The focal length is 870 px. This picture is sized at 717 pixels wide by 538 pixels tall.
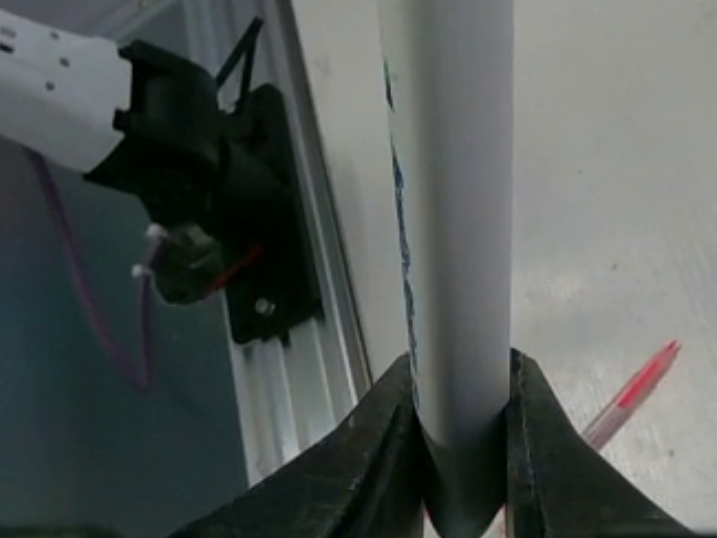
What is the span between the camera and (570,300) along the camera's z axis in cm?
48.3

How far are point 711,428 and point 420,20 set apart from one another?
393 mm

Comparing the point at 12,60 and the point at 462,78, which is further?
the point at 12,60

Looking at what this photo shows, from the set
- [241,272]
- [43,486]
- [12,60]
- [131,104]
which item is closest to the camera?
[12,60]

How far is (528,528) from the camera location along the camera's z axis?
7.9 cm

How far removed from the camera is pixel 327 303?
578 millimetres

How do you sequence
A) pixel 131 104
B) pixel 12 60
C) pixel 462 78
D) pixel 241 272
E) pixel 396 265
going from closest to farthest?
pixel 462 78 < pixel 12 60 < pixel 131 104 < pixel 396 265 < pixel 241 272

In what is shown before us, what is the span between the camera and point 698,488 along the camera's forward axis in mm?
409

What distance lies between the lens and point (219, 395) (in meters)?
0.61

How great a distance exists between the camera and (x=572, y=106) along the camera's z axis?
52.6 centimetres

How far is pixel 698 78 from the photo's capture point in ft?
1.58

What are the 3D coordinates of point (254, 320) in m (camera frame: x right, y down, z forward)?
(-0.067, 0.035, 0.603)

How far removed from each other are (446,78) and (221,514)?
46 millimetres

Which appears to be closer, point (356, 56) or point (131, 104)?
point (131, 104)

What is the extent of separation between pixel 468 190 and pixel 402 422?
3.9 cm

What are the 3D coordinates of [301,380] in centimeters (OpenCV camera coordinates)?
(-3.5, 7.2, 57.5)

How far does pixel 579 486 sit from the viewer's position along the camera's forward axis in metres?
0.09

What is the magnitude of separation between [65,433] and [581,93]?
1.495ft

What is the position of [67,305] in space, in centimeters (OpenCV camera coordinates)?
(-23.1, 2.9, 74.2)

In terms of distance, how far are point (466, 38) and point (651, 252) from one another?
0.42 metres

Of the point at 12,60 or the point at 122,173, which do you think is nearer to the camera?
the point at 12,60

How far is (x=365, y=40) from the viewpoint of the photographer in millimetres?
652

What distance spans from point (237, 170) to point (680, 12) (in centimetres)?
29.7
